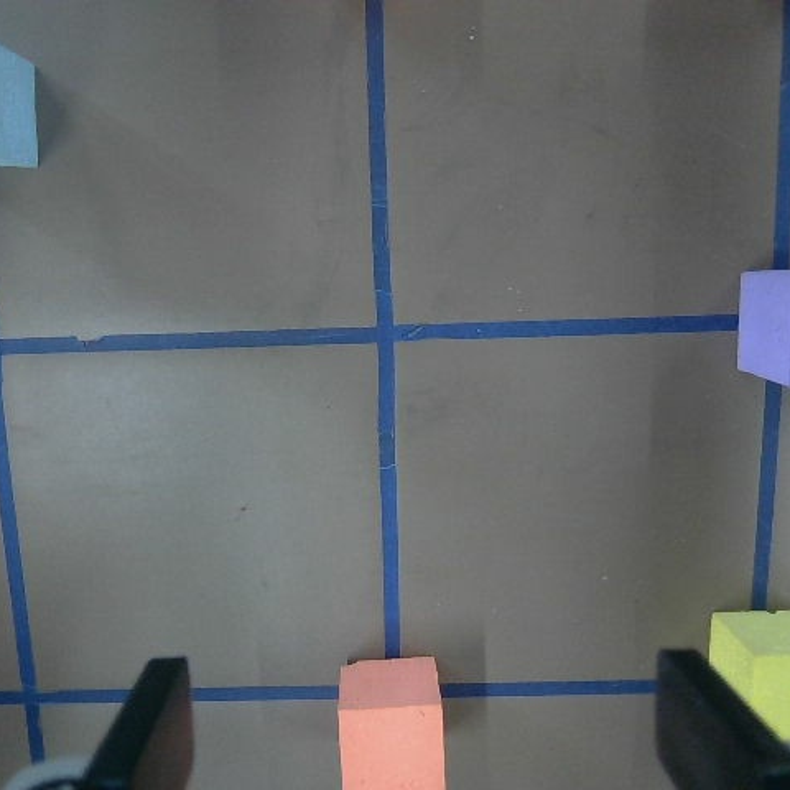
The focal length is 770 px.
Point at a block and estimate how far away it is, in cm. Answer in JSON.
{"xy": [389, 708], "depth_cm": 44.5}
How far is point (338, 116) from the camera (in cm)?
44.6
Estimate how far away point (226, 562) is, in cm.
49.5
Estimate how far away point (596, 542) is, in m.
0.487
